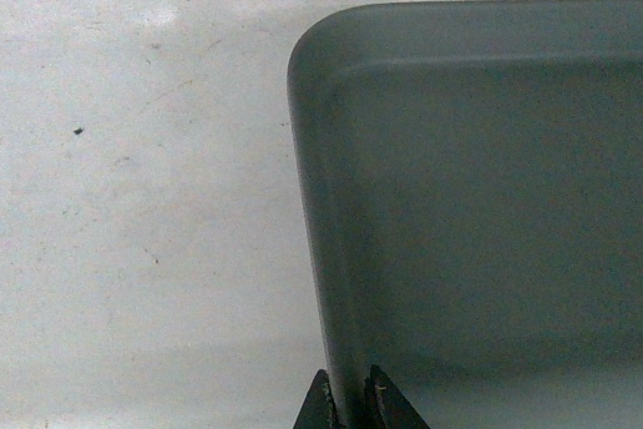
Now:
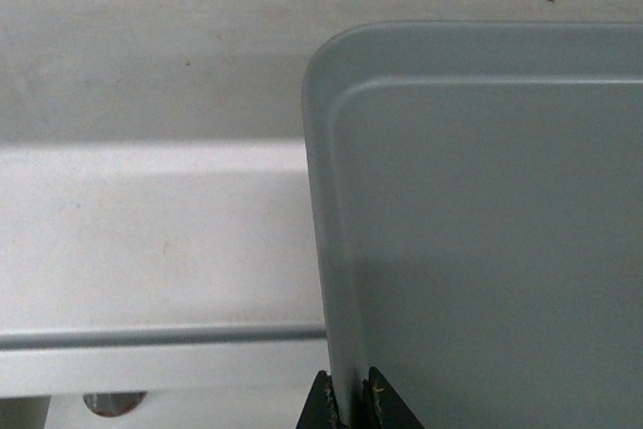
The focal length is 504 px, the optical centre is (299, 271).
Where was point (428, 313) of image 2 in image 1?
moved
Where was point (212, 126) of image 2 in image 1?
[178, 334]
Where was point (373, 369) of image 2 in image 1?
on the gripper
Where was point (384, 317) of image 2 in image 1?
moved
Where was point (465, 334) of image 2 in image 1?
moved
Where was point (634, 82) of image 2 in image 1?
out of view
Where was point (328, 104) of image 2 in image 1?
moved
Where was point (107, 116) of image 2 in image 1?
out of view
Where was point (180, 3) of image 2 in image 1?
out of view
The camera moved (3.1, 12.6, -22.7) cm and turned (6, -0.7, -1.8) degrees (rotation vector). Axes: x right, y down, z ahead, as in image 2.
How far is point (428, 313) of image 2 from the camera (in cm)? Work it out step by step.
In image 1: it moved, so can't triangulate
Depth by eye ~ 11.4 cm
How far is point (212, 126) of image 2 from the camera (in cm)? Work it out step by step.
In image 1: (178, 334)
Lens distortion: small
Corrected for the turn = (178, 334) rotated by (-6, 0.7, 1.8) degrees = (180, 384)
Parallax in y = 384 - 126 = 258 px
Pixels from centre = 384 - 271 = 113 px
Depth = (focal length * move down - pixels from centre * move ahead) / parallax = (504 * 12.6 - 113 * (-22.7)) / 258 = (6350.4 - (-2565.1)) / 258 = 8915.5 / 258 = 34.6 cm
